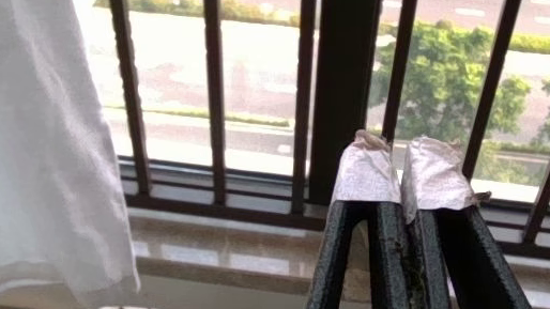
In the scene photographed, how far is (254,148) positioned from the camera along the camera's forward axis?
1202 millimetres

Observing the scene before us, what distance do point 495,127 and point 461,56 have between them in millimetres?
138

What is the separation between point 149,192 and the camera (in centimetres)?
122.8

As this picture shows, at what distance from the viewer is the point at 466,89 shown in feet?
3.138

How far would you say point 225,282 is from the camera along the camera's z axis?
116.8cm

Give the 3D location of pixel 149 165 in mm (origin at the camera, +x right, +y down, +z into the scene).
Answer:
(-213, 20, 1219)

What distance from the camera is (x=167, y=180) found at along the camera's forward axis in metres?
1.251

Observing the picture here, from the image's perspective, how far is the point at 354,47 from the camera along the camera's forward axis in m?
0.966

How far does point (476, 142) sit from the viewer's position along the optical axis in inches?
39.50

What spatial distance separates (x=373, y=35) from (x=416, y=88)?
0.108 meters

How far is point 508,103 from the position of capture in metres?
0.956

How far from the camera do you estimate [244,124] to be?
3.842 ft

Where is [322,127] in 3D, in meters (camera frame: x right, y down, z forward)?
(0.076, -0.041, 1.073)

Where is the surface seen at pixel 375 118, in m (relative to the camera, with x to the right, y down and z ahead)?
(0.152, -0.054, 1.039)
